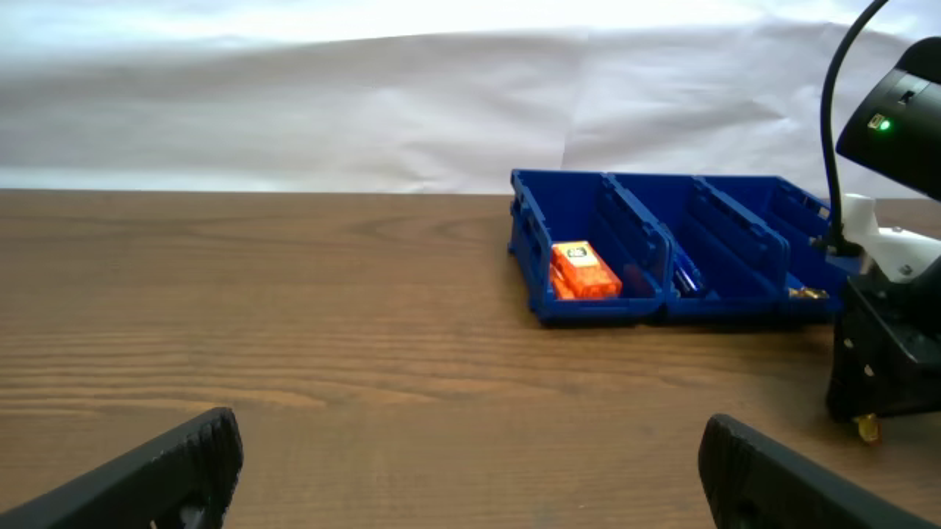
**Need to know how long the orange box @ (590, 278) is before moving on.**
6.2 cm

